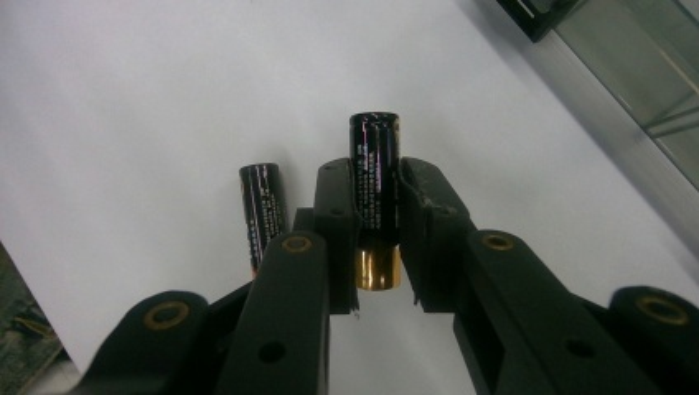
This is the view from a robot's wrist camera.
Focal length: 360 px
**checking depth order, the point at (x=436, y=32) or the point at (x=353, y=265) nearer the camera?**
The point at (x=353, y=265).

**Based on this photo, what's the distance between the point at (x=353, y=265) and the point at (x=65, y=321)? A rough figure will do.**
141 millimeters.

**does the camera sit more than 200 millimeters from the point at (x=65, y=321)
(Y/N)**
N.

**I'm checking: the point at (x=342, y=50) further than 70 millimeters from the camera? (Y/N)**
Y.

